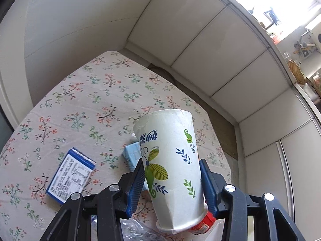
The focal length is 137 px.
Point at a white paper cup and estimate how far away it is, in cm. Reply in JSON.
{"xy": [171, 165], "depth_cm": 8.7}
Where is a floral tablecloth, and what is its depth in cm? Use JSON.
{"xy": [84, 108], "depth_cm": 25.4}
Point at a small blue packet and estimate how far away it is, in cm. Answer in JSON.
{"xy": [70, 176], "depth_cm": 16.9}
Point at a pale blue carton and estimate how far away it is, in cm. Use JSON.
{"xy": [132, 156], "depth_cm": 24.6}
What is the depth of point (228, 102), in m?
1.07
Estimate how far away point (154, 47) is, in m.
0.84
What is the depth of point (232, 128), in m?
1.23
